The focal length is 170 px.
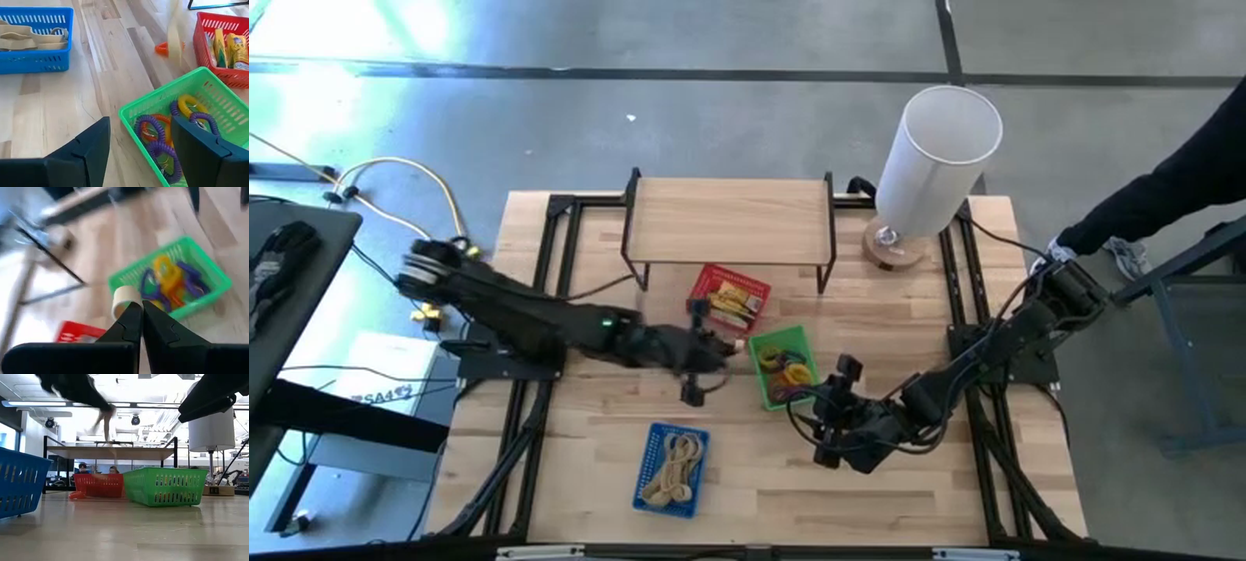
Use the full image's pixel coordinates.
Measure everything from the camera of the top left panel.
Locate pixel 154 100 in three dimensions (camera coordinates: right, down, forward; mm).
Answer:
(41, 9, 227)

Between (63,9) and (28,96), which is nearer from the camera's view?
(28,96)

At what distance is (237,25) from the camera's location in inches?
13.37

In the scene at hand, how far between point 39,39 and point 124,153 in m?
0.209

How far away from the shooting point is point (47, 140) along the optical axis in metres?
0.228

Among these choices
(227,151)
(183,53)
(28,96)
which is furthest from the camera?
(183,53)

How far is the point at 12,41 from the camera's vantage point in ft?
0.890

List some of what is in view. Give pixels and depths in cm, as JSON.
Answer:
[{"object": "blue basket", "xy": [21, 59], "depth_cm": 25.2}]

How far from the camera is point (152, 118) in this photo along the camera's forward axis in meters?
0.218

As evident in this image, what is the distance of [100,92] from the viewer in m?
0.278

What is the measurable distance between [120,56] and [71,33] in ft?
0.329

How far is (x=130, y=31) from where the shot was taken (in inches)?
14.63

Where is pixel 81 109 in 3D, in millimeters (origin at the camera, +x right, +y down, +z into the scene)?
(-66, 24, 258)

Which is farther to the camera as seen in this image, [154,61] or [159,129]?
[154,61]

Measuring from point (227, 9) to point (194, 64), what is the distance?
0.263 m

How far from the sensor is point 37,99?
26.2cm

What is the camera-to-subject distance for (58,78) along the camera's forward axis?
287mm

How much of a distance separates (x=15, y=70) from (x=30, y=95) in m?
0.050
